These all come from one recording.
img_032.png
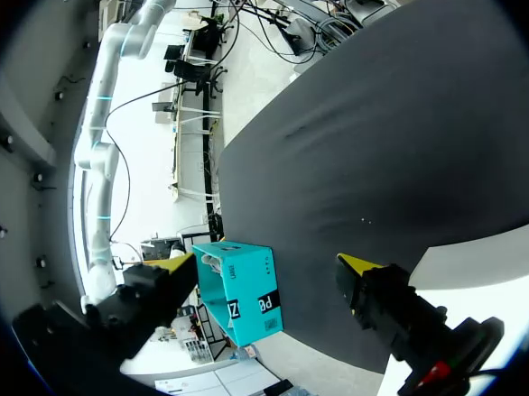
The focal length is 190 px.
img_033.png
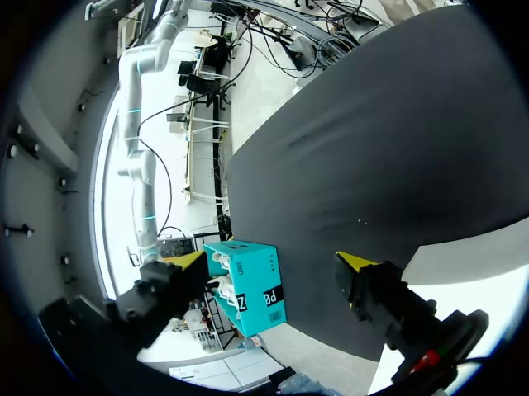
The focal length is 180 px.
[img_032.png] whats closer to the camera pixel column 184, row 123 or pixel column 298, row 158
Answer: pixel column 298, row 158
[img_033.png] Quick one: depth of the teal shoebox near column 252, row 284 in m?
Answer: approximately 0.46 m
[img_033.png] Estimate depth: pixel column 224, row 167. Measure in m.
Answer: approximately 3.25 m
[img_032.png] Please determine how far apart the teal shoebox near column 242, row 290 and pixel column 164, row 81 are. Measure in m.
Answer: approximately 4.37 m
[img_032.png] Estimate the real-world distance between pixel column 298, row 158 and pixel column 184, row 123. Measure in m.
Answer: approximately 3.56 m
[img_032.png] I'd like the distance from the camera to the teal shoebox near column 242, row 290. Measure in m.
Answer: approximately 0.46 m
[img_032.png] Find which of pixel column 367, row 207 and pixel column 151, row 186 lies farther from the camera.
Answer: pixel column 151, row 186
